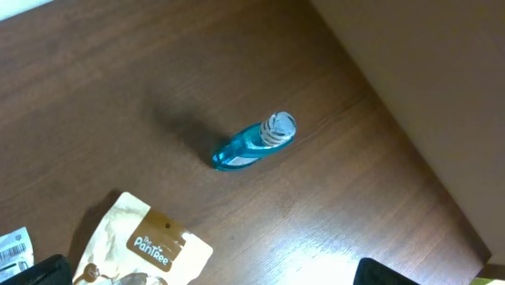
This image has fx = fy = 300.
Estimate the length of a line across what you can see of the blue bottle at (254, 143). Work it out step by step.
Physical size ≈ 4.1 cm
Edge pixels: (246, 128), (261, 157)
Size in the image = √((261 - 246)² + (157 - 128)²) = 33 px
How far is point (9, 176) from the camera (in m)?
0.403
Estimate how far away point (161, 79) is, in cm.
48.3
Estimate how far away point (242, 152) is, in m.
0.366
